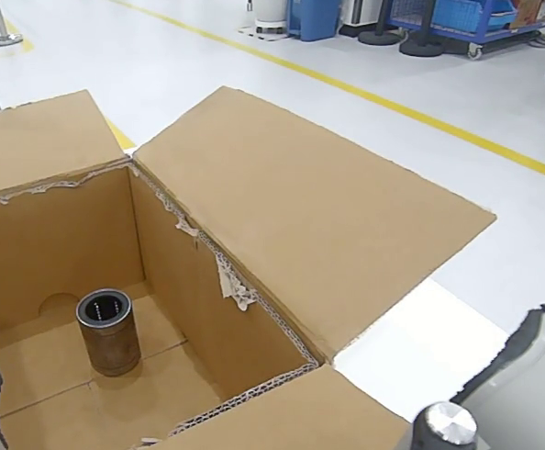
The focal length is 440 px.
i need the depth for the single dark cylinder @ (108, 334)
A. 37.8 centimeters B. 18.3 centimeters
A
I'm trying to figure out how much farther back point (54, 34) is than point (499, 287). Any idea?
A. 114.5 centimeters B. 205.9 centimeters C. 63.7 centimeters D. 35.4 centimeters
B
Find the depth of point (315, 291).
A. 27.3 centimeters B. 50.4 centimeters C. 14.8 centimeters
A
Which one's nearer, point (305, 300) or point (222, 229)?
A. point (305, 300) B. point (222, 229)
A
